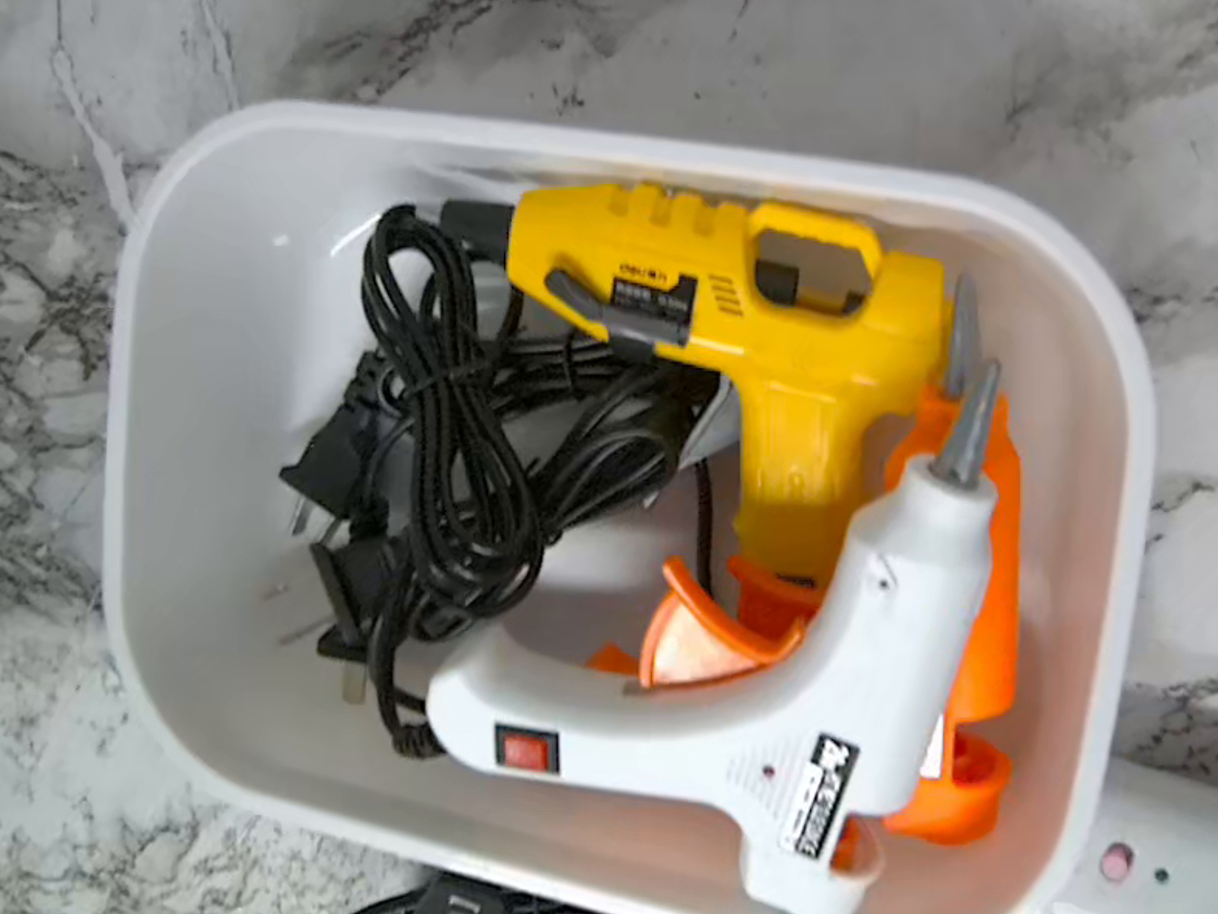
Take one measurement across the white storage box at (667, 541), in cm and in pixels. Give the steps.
Physical size ≈ 24.5 cm
Edge pixels: (109, 466), (1132, 605)
Apparent size = √((1132 − 109)² + (605 − 466)²) = 1032 px
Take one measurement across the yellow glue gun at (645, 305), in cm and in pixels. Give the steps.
Physical size ≈ 12.1 cm
Edge pixels: (452, 202), (869, 425)
Apparent size = √((869 − 452)² + (425 − 202)²) = 473 px
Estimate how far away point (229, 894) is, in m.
0.338
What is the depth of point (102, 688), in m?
0.342
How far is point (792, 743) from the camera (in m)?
0.221
